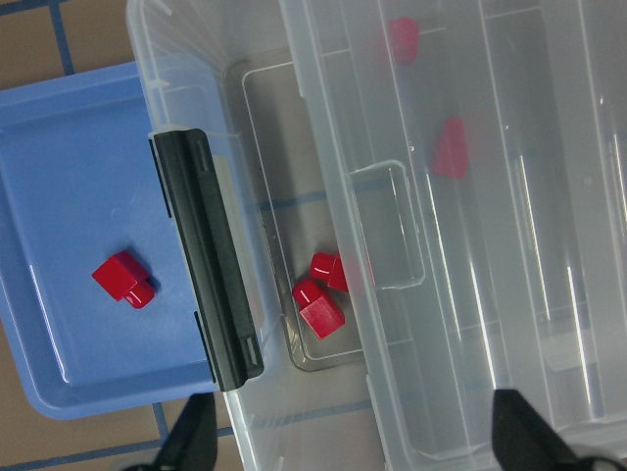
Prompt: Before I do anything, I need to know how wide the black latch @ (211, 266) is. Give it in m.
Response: ~0.031 m

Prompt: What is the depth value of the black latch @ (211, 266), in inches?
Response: ~11.4 in

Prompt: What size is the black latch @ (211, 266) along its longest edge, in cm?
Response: ~16.9 cm

